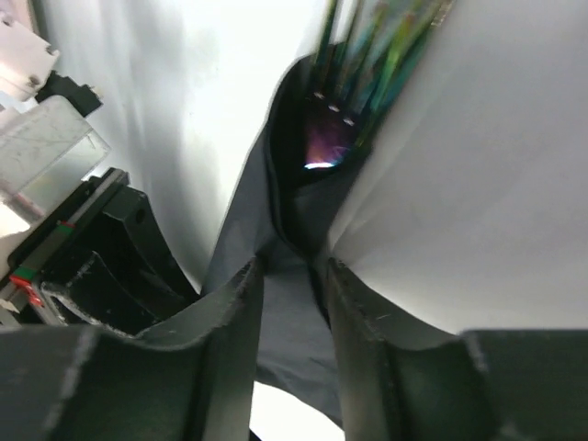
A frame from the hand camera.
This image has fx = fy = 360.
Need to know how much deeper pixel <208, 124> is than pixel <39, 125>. 5.1 cm.
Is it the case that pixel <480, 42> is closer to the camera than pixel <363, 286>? Yes.
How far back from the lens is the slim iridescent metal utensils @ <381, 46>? 9.7 cm.
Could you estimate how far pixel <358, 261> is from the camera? 14.2 cm.
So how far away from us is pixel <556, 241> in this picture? 9.6 cm.
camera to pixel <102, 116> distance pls 20.8 cm.
